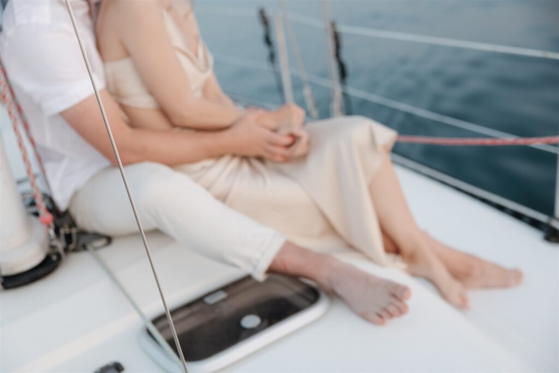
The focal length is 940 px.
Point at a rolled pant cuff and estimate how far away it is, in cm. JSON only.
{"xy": [268, 256], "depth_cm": 253.5}
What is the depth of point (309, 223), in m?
2.764
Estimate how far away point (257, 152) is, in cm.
273.5
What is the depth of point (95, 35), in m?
2.436
